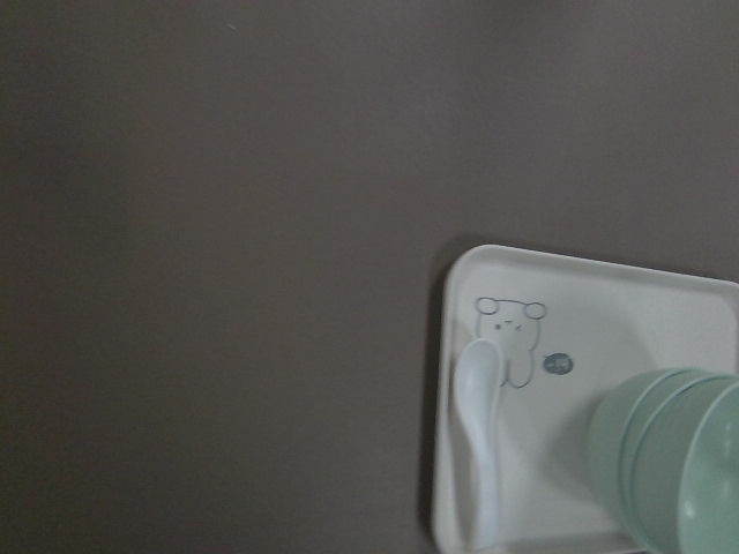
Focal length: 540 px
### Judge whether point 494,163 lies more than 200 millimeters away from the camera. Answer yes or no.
Yes

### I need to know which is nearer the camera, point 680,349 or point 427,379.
Point 427,379

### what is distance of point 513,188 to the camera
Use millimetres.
About 384 millimeters

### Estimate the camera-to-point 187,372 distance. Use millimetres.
About 299 millimeters

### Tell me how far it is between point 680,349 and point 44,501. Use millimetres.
About 459 millimeters

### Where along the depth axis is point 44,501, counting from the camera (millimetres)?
About 271 millimeters

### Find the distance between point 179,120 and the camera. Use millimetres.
About 299 millimeters

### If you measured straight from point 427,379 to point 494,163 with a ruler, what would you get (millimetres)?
About 158 millimeters

